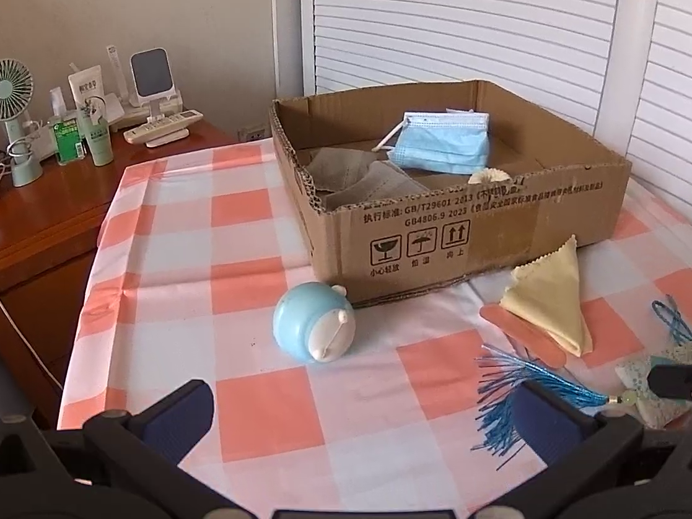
**To list the blue face mask ahead of the blue round toy when naming things across the image from one edge to the other, which edge, right or left, do you begin at?**
right

**With the camera turned upside down around its lens axis, which side of the blue round toy would the blue face mask be on, right or left?**
left

**If each object's y is its pixel distance from the top edge of the image, which is farther from zero, the blue round toy or the blue face mask?**
the blue round toy

